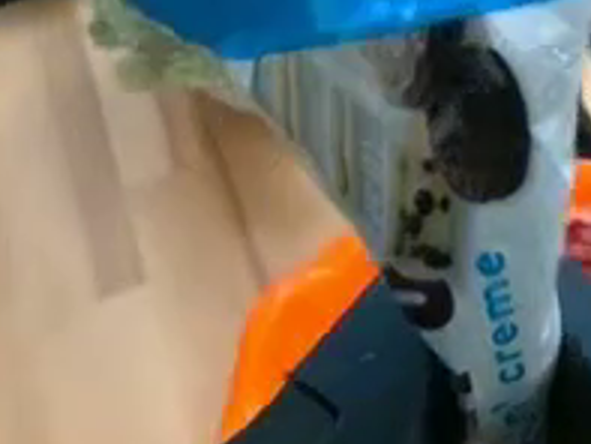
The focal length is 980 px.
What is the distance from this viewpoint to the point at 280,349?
257 mm

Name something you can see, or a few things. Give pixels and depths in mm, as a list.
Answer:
- blue-and-white candy bar [460, 97]: 68 mm

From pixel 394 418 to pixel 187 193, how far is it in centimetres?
39.3

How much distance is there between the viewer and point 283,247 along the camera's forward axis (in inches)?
17.01

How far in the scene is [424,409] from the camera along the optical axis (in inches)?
2.94

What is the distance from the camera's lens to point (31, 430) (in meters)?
0.412

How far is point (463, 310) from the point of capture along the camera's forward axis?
3.05 inches

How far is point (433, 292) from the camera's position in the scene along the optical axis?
0.077m

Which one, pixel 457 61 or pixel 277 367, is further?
pixel 277 367

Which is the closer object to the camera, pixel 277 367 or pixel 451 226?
pixel 451 226

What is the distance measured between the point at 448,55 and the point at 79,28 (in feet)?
1.605

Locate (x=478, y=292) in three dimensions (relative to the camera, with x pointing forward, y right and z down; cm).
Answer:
(7.6, 1.5, 0.5)

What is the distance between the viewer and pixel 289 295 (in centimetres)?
25.8

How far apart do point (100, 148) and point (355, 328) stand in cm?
41.1

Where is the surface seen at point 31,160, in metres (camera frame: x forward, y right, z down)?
(0.489, -0.126, -0.031)

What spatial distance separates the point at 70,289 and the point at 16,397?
5.0cm

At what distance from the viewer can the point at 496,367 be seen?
0.081 metres
